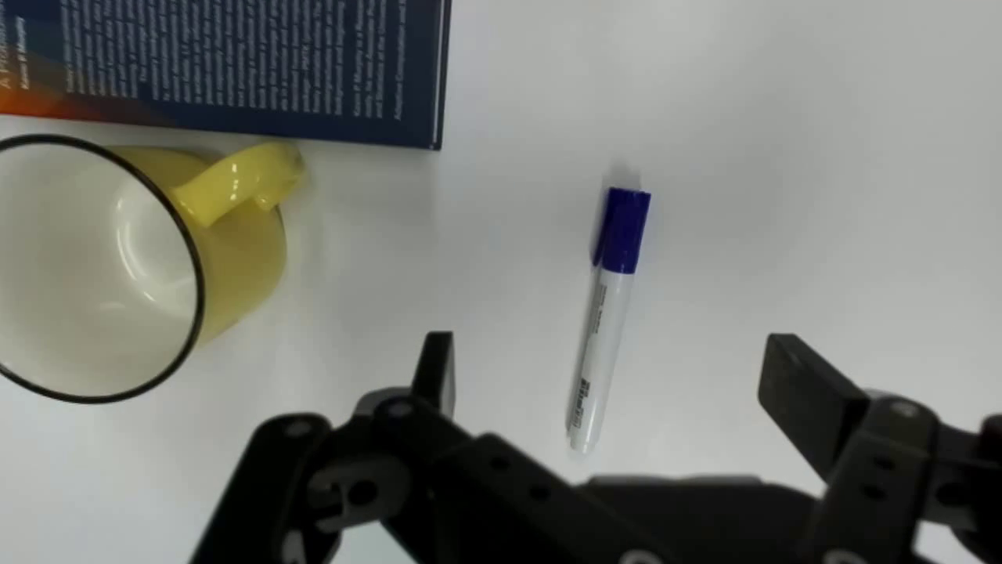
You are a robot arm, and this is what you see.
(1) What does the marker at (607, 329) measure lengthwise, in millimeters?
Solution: Looks like 138 millimeters.
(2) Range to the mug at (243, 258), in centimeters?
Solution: It's about 23 centimeters away.
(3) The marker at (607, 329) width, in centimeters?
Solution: Somewhere near 2 centimeters.
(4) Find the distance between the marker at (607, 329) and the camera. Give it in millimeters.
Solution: Roughly 270 millimeters from the viewpoint.
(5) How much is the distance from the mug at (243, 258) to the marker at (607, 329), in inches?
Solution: That's roughly 6 inches.
